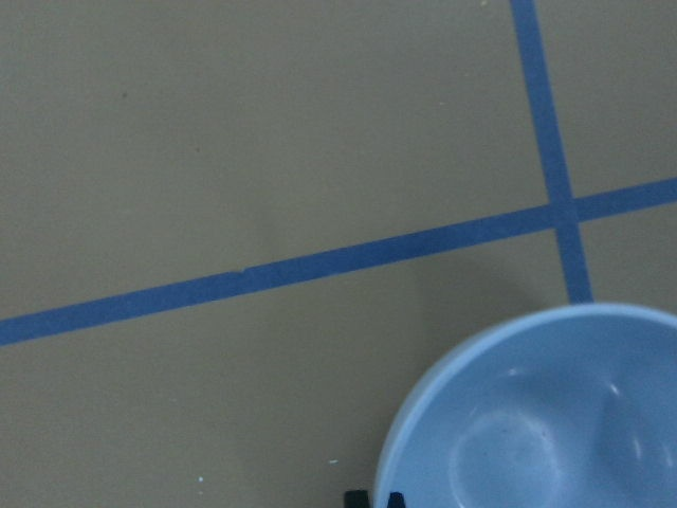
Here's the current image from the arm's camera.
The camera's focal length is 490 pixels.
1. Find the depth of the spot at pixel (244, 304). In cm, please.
19.5
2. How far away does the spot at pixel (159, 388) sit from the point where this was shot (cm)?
19.4
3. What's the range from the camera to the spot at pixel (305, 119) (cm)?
19.7
